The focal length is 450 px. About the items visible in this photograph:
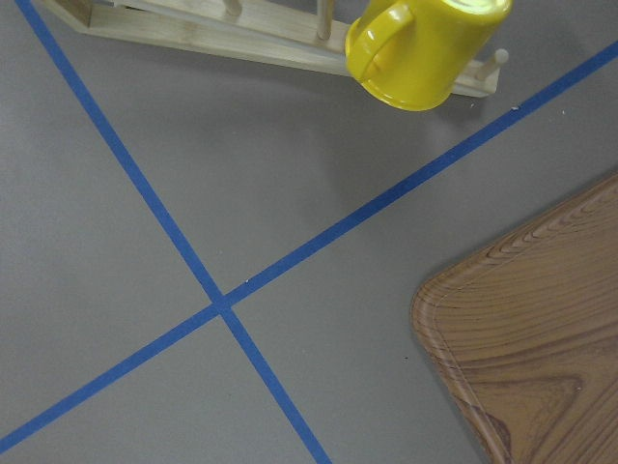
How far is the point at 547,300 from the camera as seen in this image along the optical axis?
32.4cm

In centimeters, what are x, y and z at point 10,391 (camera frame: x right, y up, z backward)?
(-23.6, -12.4, -35.1)

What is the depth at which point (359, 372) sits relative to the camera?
13.52 inches

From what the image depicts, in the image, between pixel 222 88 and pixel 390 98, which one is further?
pixel 222 88

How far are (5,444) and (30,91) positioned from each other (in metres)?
0.28

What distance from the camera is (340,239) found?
1.117 ft

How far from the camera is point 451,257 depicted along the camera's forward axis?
1.111ft

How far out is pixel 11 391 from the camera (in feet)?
1.15

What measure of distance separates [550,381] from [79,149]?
0.39 m

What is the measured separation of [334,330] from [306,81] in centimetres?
18.9

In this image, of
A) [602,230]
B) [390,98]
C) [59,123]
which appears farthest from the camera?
[59,123]

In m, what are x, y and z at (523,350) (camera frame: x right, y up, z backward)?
(0.156, -0.085, -0.326)

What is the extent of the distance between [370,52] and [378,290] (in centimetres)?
17.6

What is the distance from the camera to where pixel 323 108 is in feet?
1.10

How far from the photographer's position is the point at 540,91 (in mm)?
333

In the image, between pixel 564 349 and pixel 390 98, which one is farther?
pixel 564 349

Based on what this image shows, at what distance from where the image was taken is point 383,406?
1.129 ft

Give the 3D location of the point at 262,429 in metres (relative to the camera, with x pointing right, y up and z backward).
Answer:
(-0.036, -0.152, -0.347)

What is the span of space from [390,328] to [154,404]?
0.19 metres

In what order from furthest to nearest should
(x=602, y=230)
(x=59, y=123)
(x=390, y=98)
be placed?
(x=59, y=123)
(x=602, y=230)
(x=390, y=98)

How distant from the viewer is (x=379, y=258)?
1.117ft

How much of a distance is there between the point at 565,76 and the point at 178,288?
0.33 meters
